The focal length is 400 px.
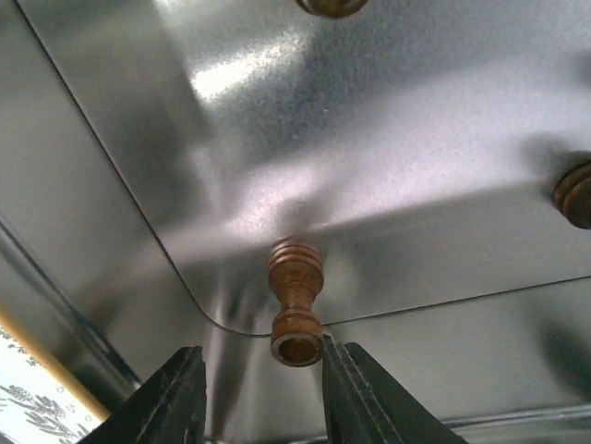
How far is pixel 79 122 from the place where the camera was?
0.310 ft

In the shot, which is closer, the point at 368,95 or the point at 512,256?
the point at 368,95

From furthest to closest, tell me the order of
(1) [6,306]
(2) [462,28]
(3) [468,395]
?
(3) [468,395]
(2) [462,28]
(1) [6,306]

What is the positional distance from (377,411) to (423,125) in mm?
66

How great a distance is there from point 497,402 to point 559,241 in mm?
49

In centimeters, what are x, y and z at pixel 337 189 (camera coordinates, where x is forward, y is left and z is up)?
(10.8, -1.1, 0.9)

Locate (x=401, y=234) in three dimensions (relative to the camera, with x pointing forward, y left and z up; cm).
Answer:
(11.7, -3.0, -0.4)

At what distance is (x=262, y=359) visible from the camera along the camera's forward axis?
132mm

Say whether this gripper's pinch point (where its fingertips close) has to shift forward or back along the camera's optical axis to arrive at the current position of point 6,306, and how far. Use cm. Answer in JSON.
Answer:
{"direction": "back", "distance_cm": 3.6}

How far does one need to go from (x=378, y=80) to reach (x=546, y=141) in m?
0.045

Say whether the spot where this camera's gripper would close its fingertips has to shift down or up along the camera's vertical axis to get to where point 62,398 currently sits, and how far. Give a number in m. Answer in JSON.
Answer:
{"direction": "down", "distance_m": 0.047}

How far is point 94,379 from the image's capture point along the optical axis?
73mm

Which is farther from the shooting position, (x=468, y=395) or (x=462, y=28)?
(x=468, y=395)

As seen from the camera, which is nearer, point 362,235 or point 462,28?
point 462,28

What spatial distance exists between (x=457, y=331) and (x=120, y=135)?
11.3cm

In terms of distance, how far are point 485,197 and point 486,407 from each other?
0.054 meters

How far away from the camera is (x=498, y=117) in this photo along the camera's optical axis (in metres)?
0.098

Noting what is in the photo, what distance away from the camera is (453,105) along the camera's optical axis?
0.314 ft

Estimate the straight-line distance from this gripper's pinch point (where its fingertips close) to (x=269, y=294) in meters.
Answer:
0.037

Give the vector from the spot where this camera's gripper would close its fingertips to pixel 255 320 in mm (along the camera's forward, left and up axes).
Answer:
(42, 8, 1)

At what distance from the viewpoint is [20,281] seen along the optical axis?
0.063 meters

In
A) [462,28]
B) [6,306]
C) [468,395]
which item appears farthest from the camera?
[468,395]

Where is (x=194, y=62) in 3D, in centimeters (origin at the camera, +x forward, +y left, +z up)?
(8.8, 2.3, 3.6)

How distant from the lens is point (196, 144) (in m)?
0.100

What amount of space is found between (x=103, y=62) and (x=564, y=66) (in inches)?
4.04

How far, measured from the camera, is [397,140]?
3.95 inches

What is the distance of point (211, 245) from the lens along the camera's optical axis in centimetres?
11.8
